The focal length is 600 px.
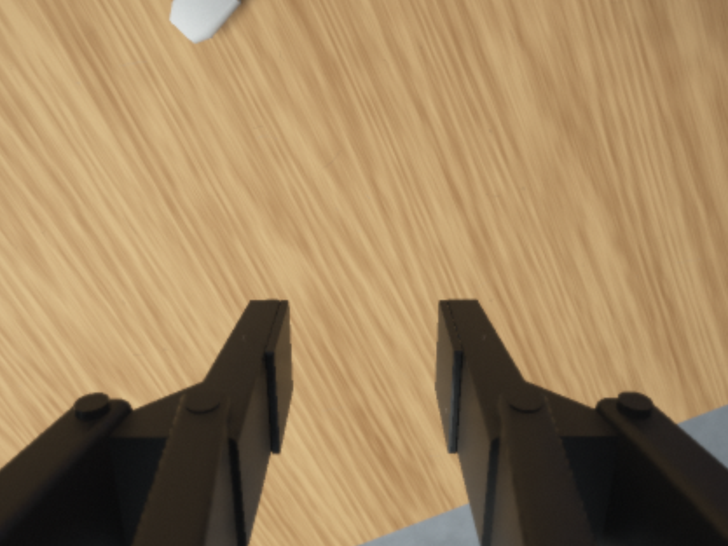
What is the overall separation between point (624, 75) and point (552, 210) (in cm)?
6.1

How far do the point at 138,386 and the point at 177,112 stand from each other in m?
0.134

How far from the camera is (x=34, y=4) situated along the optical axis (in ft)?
0.755

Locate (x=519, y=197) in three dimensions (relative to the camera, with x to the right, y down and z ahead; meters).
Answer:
(0.068, -0.033, 0.262)

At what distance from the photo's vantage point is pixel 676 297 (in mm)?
281

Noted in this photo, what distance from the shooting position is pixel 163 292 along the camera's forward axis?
0.276 m

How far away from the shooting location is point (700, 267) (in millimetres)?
276

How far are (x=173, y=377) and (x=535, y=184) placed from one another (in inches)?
7.51

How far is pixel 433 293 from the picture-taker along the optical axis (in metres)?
0.278

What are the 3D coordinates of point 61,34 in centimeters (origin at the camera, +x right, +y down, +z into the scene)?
(-11.8, -9.4, 23.4)

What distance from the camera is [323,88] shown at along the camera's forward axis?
244 millimetres

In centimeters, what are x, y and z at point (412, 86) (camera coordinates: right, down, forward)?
(2.0, -7.6, 24.4)

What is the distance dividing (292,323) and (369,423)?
0.217 ft

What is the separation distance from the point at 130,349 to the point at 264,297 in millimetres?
70

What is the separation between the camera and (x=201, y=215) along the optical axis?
0.263 meters

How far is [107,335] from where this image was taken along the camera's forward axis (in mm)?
284

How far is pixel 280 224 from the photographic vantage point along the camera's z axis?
10.42 inches
